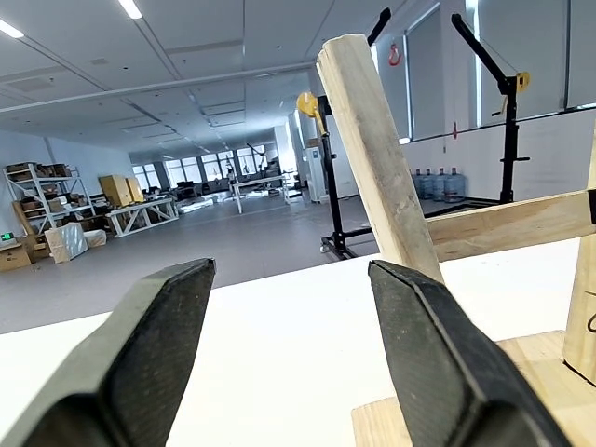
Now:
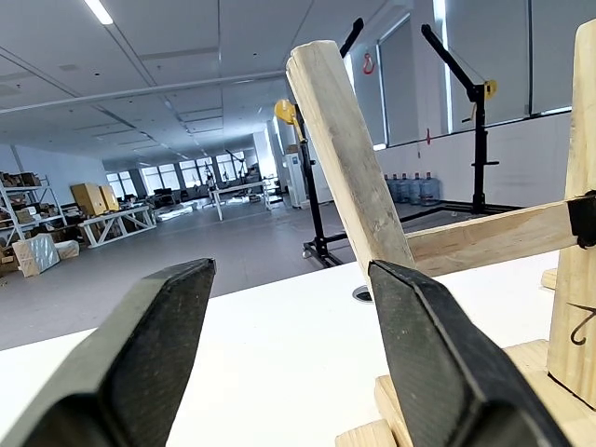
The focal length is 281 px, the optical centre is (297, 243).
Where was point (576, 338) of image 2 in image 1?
[593, 326]
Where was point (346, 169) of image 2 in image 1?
[371, 155]
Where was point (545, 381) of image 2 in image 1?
[560, 368]
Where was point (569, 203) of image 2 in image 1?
[590, 192]
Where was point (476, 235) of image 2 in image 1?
[494, 220]
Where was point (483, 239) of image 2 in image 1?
[502, 225]
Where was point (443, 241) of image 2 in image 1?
[462, 225]
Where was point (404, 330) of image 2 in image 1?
on the gripper
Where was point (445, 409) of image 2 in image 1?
on the gripper
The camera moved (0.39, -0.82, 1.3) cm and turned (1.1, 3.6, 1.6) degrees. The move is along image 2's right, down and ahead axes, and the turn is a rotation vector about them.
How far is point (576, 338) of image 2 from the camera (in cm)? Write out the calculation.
Match in image 1: (593, 326)
Lens distortion: small
Corrected for the turn = (593, 326) rotated by (-1.1, -3.6, -1.6) degrees = (562, 319)
Parallax in y = 319 − 338 = -19 px
Pixels from centre = 319 − 243 = 76 px
Depth = (focal length × move down − pixels from centre × move ahead) ÷ parallax = (281 × (-0.82) − 76 × 1.3) ÷ (-19) = (-230.42 − 98.8) ÷ (-19) = -329.22 ÷ (-19) = 17.3 cm
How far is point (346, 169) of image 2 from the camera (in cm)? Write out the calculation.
Match in image 1: (371, 155)
Lens distortion: small
Corrected for the turn = (371, 155) rotated by (-1.1, -3.6, -1.6) degrees = (350, 160)
Parallax in y = 160 − 169 = -9 px, too small to triangulate
Depth ≈ 12.9 cm
